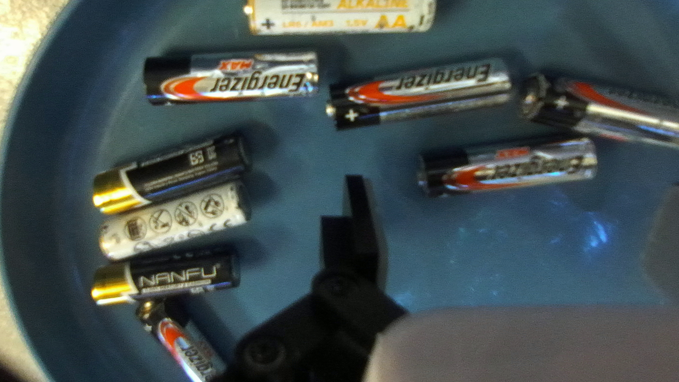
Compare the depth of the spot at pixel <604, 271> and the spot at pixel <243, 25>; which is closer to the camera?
In the depth comparison of the spot at pixel <604, 271> and the spot at pixel <243, 25>, the closer one is the spot at pixel <243, 25>.

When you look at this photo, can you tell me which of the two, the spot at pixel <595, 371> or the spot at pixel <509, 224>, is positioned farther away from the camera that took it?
When the spot at pixel <595, 371> and the spot at pixel <509, 224> are compared by camera distance, the farther is the spot at pixel <509, 224>.

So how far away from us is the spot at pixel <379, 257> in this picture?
The depth of the spot at pixel <379, 257> is 11.2 centimetres.

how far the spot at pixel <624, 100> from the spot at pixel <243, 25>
Measured point to point, the spot at pixel <624, 100> and the spot at pixel <243, 25> are 11.0 centimetres apart.

